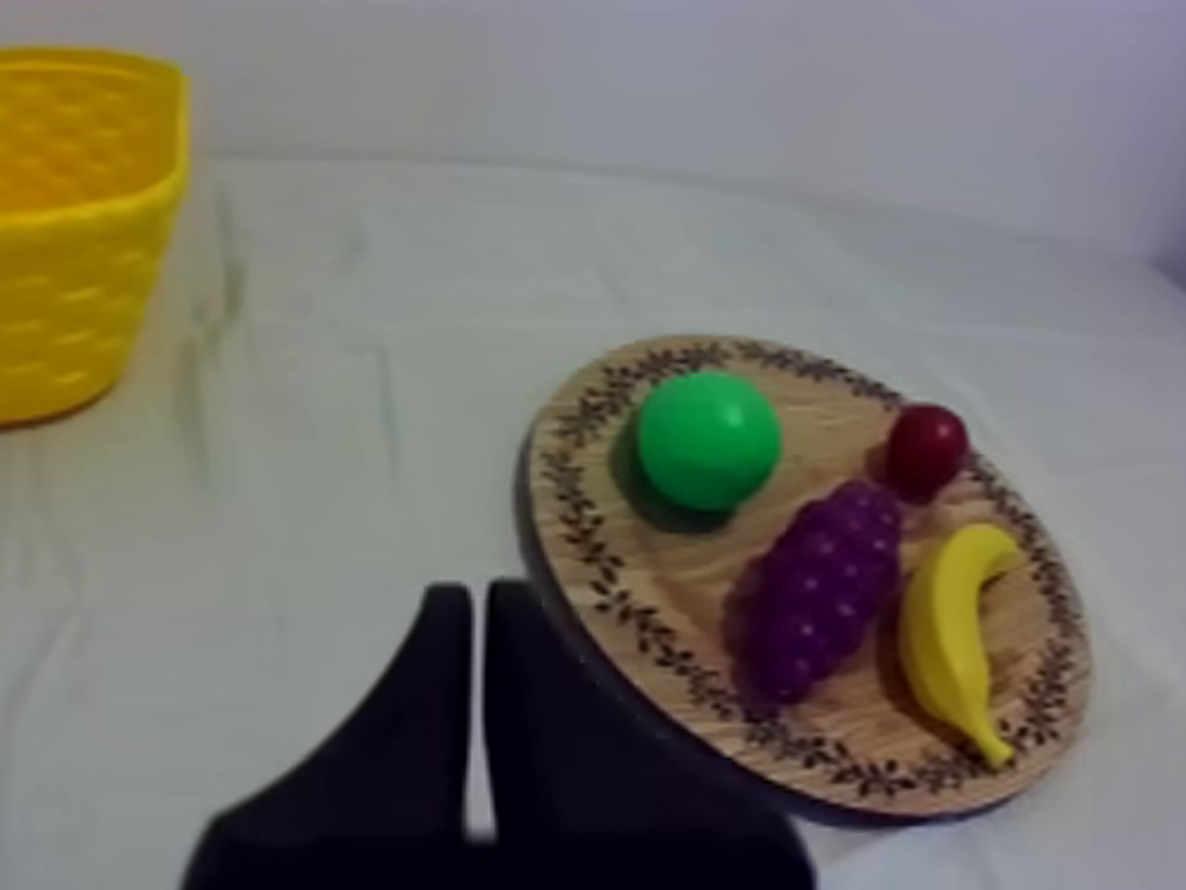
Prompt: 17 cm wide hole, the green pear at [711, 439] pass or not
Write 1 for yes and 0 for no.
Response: 1

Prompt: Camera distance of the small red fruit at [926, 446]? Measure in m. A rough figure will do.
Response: ~0.47 m.

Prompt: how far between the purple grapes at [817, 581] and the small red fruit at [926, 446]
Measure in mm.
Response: ~174 mm.

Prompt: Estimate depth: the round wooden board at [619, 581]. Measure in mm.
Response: ~391 mm.

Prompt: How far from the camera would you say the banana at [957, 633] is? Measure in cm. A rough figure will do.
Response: ~36 cm.

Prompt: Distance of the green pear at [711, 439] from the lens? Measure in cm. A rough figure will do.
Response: ~41 cm.

